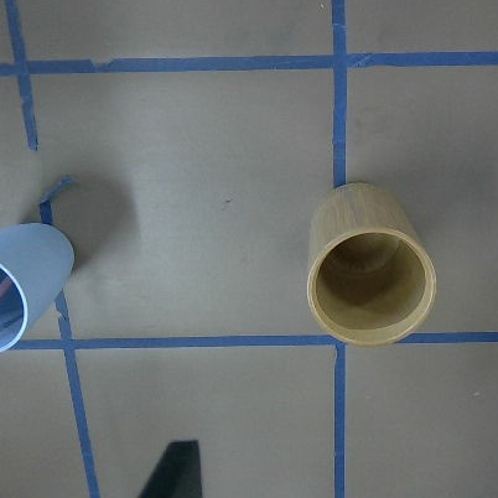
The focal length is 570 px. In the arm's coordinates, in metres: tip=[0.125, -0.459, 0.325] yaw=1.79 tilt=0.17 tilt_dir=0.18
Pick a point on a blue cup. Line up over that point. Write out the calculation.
Blue cup: at (34, 254)
Going straight down, the gripper lands at: (346, 209)
Error right in the picture: about -0.236 m
Error up in the picture: about -0.018 m
Picture right, in the arm's axes = (cos(yaw), sin(yaw)) = (cos(1.79), sin(1.79)) = (-0.217, 0.976)
Picture up, in the arm's axes = (-sin(yaw), cos(yaw)) = (-0.976, -0.217)
Move = error right * picture right + error up * picture up = -0.236 * (-0.217, 0.976) + (-0.018) * (-0.976, -0.217) = (0.069, -0.226) m
Target = tip + move = (0.125, -0.459) + (0.069, -0.226) = (0.194, -0.685) m
Length of the move = sqrt(0.069^2 + (-0.226)^2) = 0.236 m
Lined up before the move (within 0.02 m)? 0.236 >= 0.02, so no
